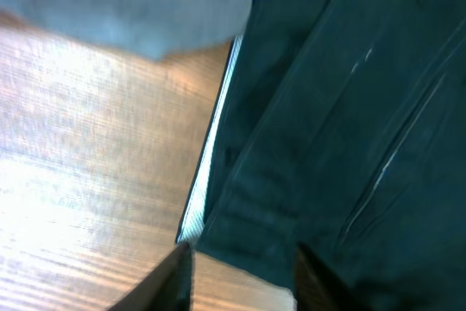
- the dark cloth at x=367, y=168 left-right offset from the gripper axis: 9 centimeters right
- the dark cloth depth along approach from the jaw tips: 11 centimeters
